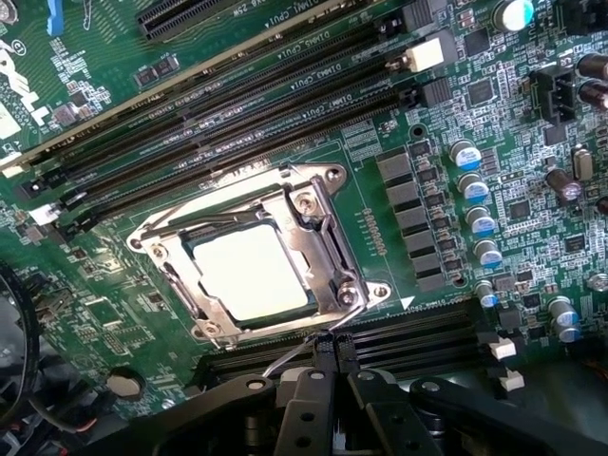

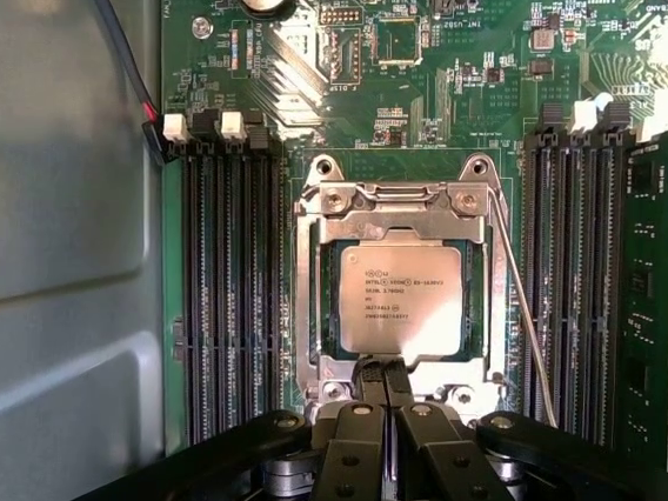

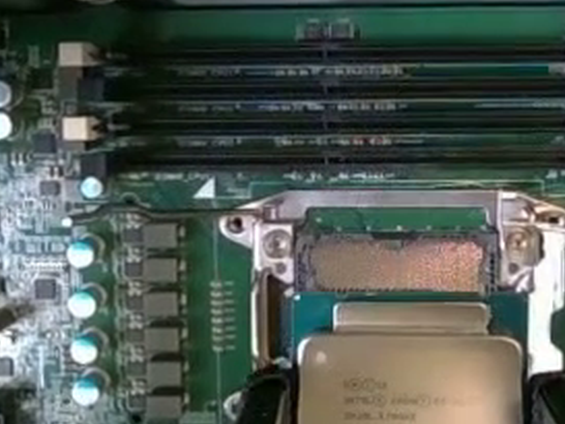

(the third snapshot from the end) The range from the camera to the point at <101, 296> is 19 centimetres.
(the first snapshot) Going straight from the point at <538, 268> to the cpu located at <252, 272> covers 11 centimetres.
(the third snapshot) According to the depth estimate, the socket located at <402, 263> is 24 centimetres from the camera.
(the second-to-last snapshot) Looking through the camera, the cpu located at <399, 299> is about 16 centimetres away.
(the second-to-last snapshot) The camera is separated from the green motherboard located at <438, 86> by 17 centimetres.
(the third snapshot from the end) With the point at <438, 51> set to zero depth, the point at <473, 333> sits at 6 centimetres.
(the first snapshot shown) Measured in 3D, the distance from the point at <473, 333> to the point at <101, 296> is 18 centimetres.
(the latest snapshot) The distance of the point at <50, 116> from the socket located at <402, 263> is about 11 centimetres.
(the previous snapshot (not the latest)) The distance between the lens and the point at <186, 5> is 17 centimetres.
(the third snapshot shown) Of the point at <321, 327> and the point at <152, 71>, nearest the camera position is the point at <321, 327>.
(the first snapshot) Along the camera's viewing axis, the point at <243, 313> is 17 centimetres out.
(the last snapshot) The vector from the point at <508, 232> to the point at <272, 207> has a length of 7 centimetres.
